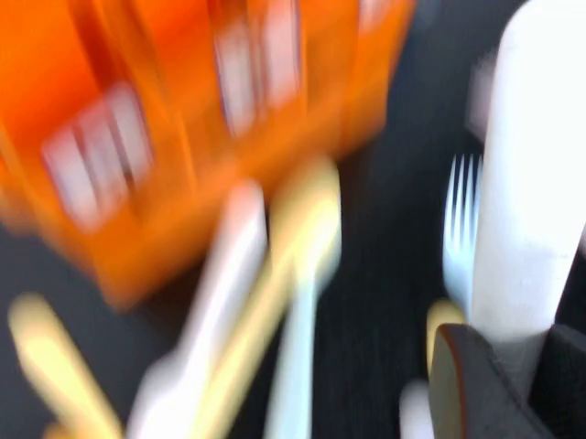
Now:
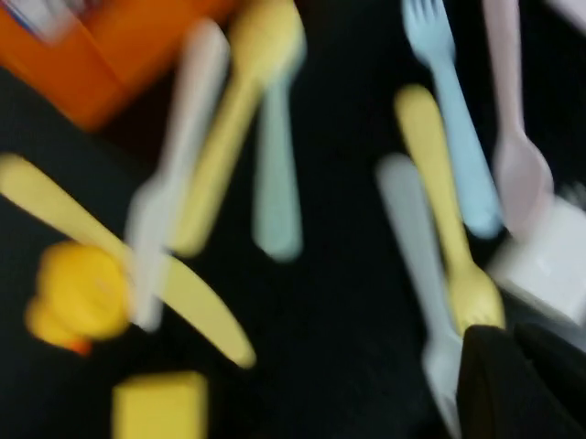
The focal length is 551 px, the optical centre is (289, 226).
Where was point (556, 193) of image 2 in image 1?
out of view
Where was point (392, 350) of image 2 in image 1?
out of view
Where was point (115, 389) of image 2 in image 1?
out of view
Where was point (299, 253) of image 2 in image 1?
out of view
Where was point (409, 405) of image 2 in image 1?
out of view
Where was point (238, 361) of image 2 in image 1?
out of view
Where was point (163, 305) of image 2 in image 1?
out of view
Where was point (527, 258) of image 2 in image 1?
out of view
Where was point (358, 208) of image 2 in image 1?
out of view
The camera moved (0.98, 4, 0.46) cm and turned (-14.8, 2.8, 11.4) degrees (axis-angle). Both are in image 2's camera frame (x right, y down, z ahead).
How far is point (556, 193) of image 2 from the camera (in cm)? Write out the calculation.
Same point in image 1: out of view, so can't triangulate
Estimated depth ~ 31.6 cm
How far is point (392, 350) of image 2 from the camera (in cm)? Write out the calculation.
Same point in image 1: out of view, so can't triangulate
Estimated depth ~ 30.4 cm
